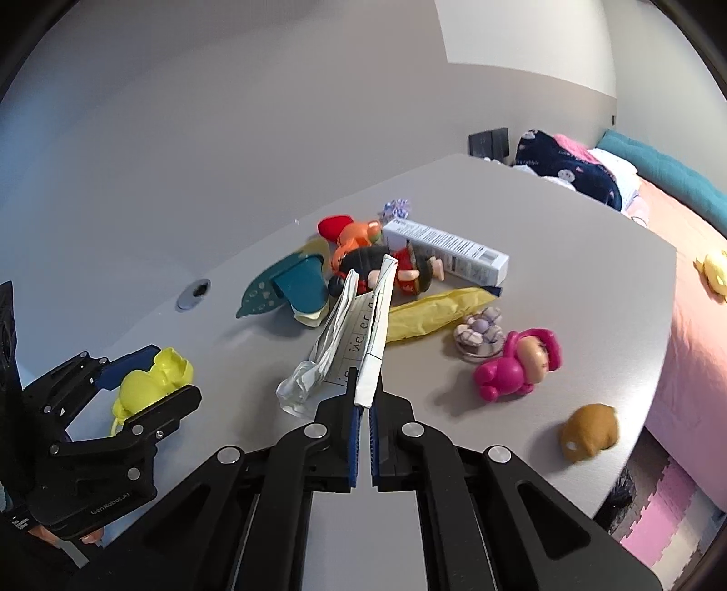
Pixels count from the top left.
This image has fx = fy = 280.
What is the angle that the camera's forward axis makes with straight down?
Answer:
around 47 degrees
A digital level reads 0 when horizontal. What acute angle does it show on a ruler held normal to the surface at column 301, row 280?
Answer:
around 57 degrees
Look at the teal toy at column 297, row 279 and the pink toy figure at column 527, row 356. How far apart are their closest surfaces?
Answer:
around 0.130 metres
